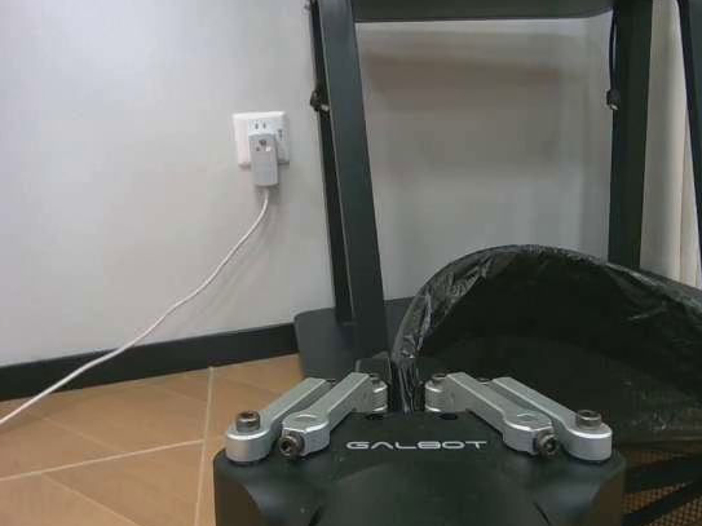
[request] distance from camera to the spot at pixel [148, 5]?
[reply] About 0.771 meters.
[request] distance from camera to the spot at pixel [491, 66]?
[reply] About 0.903 meters.
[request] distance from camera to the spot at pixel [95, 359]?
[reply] About 0.880 meters.
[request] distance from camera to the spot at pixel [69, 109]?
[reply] About 0.784 meters.
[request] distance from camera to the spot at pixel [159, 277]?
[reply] About 0.872 meters.
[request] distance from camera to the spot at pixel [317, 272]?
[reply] About 0.927 meters.
